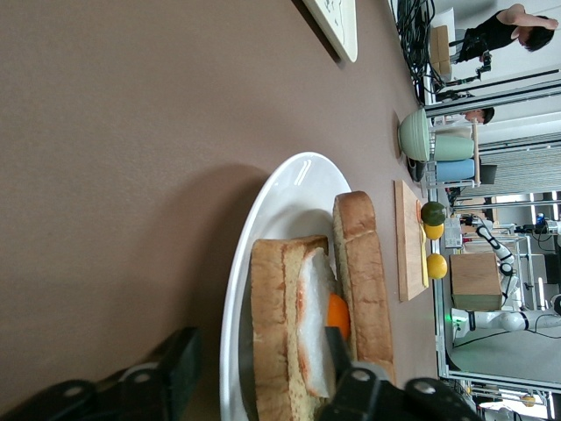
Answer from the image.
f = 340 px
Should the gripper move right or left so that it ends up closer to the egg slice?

Right

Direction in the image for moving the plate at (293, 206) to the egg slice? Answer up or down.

Down

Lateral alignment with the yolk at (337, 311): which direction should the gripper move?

Right

